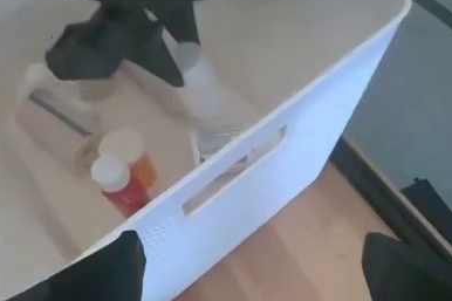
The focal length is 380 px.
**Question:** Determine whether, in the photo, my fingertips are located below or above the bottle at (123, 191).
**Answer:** below

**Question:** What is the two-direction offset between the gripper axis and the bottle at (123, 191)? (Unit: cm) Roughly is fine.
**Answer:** 10 centimetres left, 6 centimetres down

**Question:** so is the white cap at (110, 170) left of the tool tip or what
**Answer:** yes

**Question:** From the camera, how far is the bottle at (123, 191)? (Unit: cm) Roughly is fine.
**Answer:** 33 centimetres

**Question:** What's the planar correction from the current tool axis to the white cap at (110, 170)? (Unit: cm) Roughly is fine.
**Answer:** 10 centimetres left, 4 centimetres down

